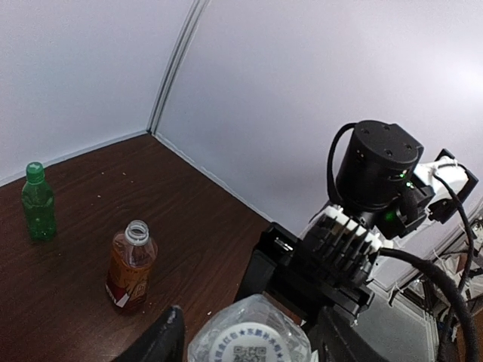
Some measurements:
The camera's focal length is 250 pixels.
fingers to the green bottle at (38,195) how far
40.7 cm
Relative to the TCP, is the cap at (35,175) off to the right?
no
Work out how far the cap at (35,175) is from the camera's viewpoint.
29.7 cm
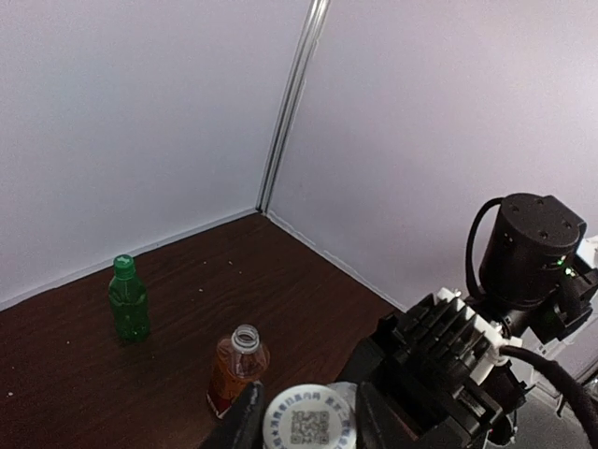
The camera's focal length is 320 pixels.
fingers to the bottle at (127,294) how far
40.1 cm
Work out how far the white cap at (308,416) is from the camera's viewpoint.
8.4 cm
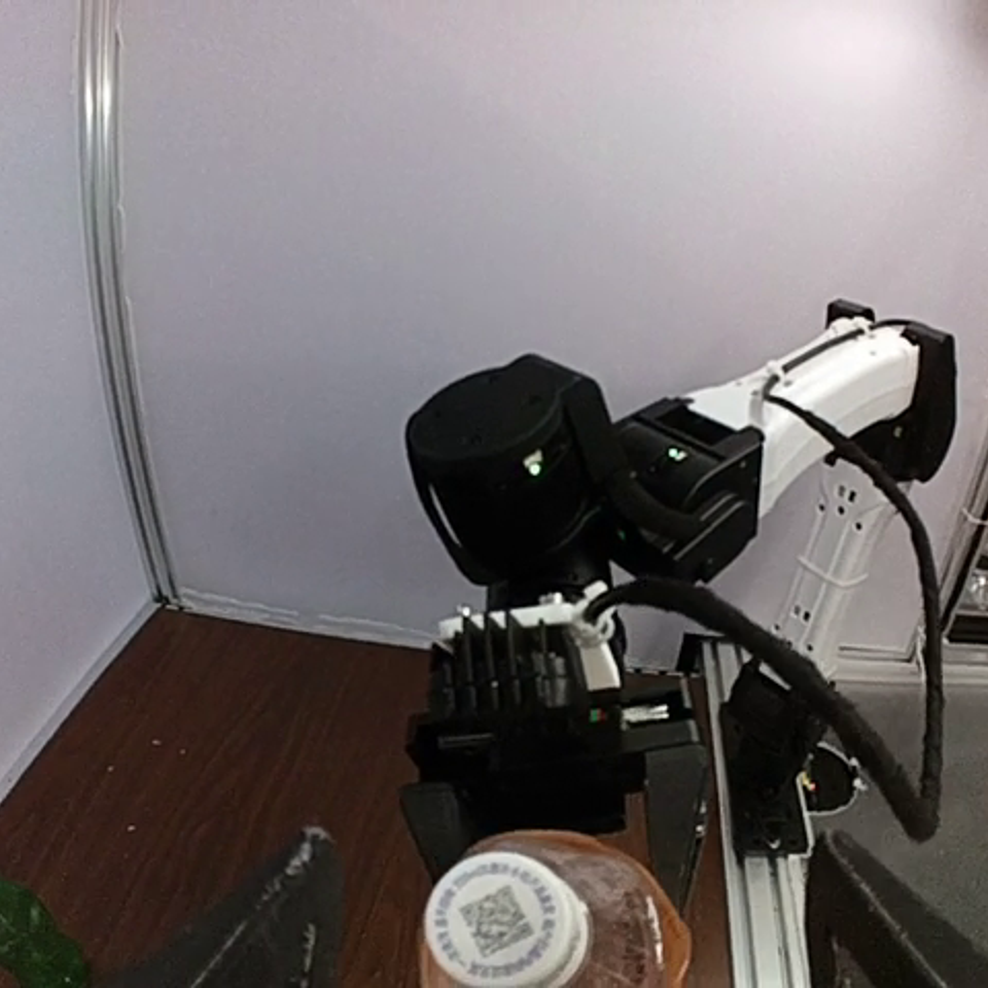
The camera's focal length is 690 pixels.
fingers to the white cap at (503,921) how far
3.3 cm
